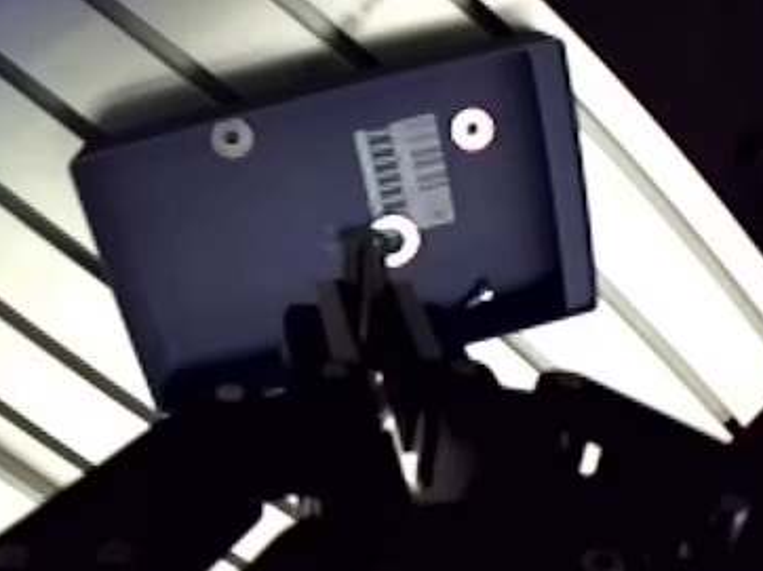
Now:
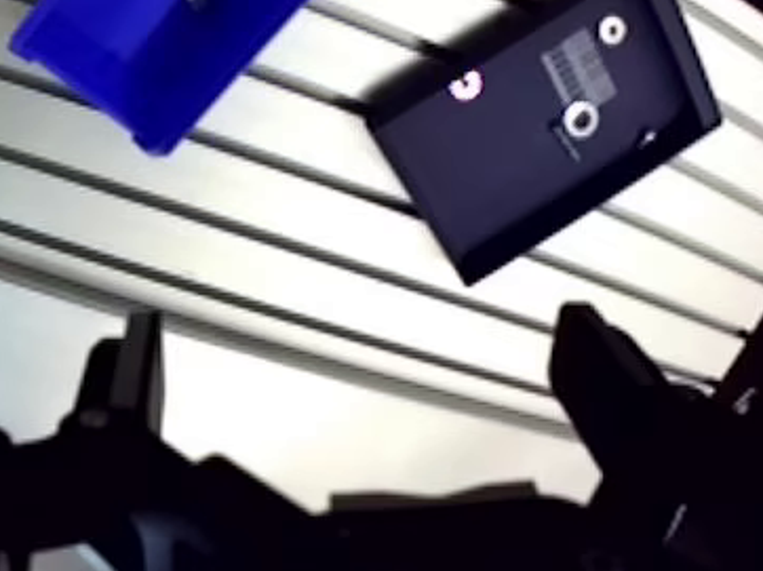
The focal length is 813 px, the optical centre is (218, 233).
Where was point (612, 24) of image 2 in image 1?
[473, 120]
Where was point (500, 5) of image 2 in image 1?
[319, 46]
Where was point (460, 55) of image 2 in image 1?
[239, 98]
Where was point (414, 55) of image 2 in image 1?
[178, 82]
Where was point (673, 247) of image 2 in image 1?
hidden
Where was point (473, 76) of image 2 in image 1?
[245, 130]
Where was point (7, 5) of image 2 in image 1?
out of view
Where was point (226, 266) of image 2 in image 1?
out of view
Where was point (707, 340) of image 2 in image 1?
out of view
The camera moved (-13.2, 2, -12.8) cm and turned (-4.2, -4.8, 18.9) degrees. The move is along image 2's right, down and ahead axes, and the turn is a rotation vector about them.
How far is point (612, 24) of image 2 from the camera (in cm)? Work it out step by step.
In image 1: (473, 120)
Lens distortion: too large to triangulate
Depth by eye ≈ 44.5 cm
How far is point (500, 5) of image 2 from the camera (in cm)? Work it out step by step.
In image 1: (319, 46)
Lens distortion: too large to triangulate
Depth by eye ≈ 45.0 cm
